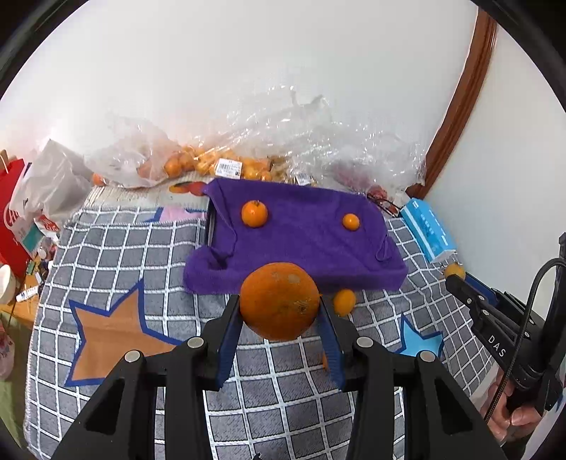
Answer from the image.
Tell me the distance from the viewpoint to the round orange near 254,211. Answer in a sentence. -> From the viewpoint of this photo, the round orange near 254,211 is 33.8 cm away.
Can you estimate how wide the round orange near 254,211 actually is? Answer in a sentence. -> The true width of the round orange near 254,211 is 4.2 cm.
How much distance separates the camera from the purple towel near 303,232? Answer in a sentence. -> In camera coordinates, the purple towel near 303,232 has a depth of 37.3 cm.
Distance between the purple towel near 303,232 and the round orange near 254,211 please
Answer in a sentence. -> The straight-line distance between the purple towel near 303,232 and the round orange near 254,211 is 9.3 cm.
